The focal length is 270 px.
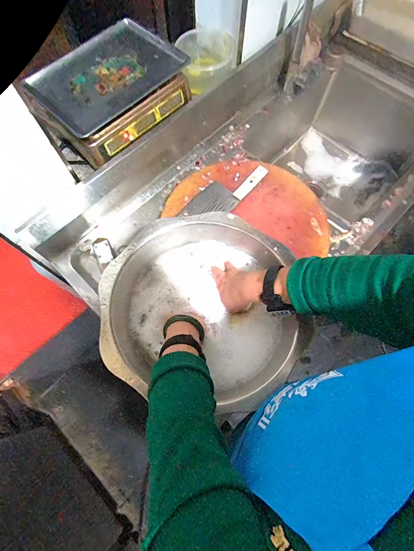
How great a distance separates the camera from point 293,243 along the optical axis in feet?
2.17

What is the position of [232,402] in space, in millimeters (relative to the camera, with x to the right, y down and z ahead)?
(41, 207, 427)

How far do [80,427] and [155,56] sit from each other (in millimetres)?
1467

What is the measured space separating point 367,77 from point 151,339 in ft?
3.56

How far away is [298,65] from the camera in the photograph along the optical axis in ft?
2.75

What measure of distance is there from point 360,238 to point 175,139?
22.58 inches

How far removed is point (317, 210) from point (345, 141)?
694 mm

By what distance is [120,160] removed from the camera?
67.8 cm

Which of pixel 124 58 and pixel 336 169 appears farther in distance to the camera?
pixel 336 169

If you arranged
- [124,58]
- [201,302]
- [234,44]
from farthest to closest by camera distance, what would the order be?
[234,44], [124,58], [201,302]

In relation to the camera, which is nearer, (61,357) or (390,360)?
(390,360)

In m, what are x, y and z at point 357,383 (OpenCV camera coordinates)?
(0.141, 0.102, 0.251)

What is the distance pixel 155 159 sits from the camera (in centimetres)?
74.5

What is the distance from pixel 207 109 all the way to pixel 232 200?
29.8 centimetres

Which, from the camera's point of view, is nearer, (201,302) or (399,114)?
(201,302)

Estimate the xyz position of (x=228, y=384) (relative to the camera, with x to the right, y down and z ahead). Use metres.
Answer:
(0.038, 0.195, 0.470)

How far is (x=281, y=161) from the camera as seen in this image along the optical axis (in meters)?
1.15

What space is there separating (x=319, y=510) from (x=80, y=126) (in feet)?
2.43

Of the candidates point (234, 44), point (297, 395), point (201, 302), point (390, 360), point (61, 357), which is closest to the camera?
point (390, 360)

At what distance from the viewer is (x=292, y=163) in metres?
1.12

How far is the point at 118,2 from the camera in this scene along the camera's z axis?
2.807 ft

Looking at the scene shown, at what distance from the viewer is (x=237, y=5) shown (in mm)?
699

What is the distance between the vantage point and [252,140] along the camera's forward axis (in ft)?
2.96
